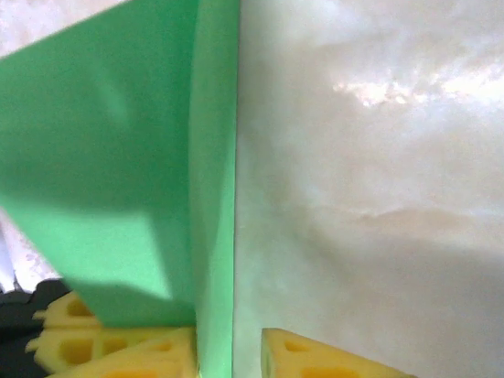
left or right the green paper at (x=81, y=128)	left
